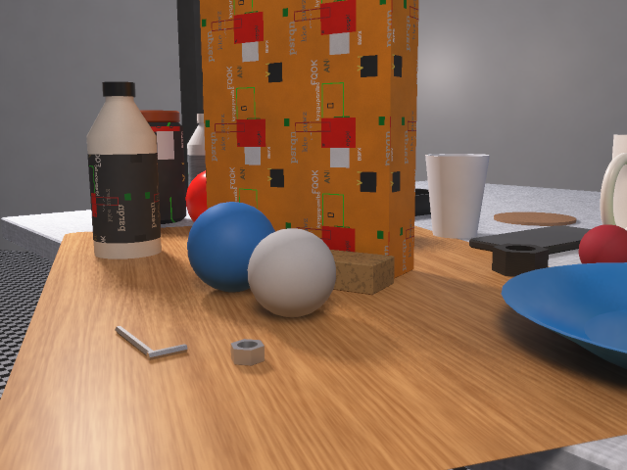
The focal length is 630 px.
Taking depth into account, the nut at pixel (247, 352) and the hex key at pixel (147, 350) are 0.056 metres apart.
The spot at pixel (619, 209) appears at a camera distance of 0.556 metres.
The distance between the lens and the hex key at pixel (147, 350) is 0.334 metres.
